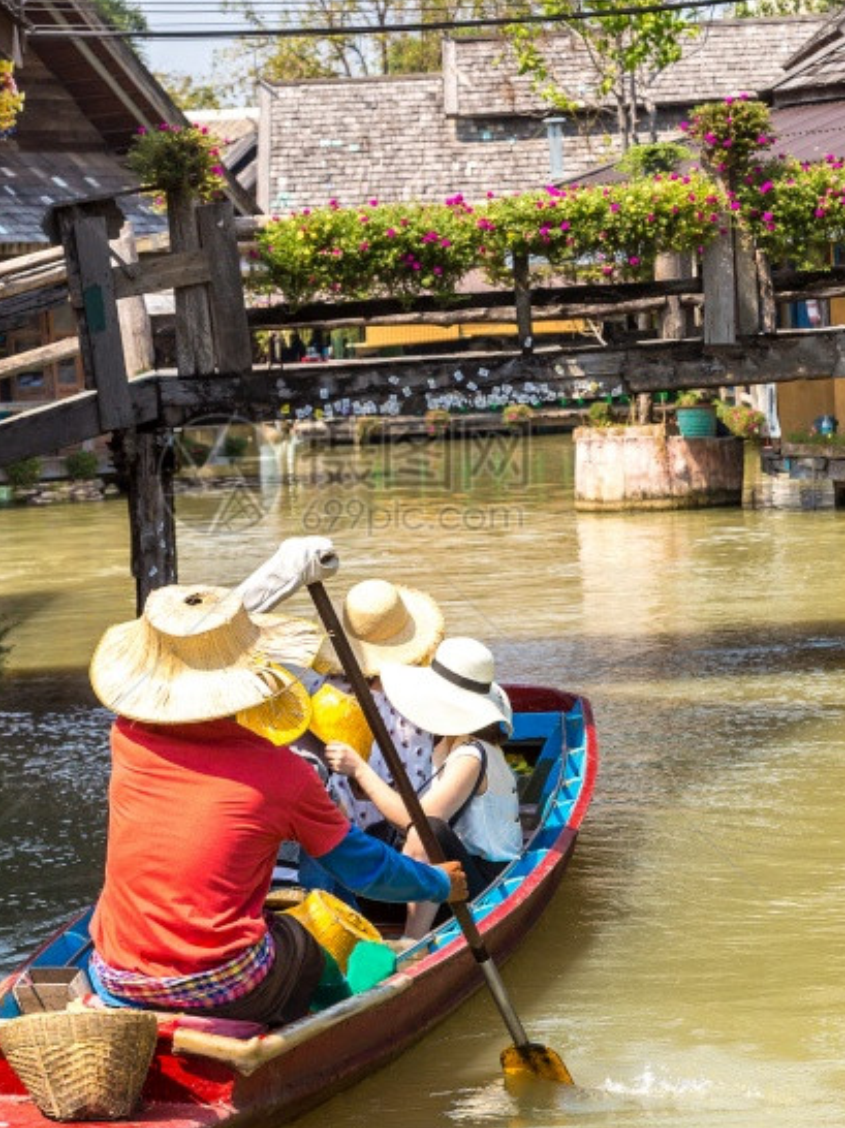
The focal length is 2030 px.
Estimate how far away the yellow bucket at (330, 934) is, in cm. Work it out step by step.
Endpoints: (276, 892), (344, 971)
Real size ≈ 34.8 cm
Apparent size = √((344 − 276)² + (971 − 892)²) = 104 px
Depth = focal length × real size ÷ apparent size = 2030 × 34.8 ÷ 104 = 679.3 cm
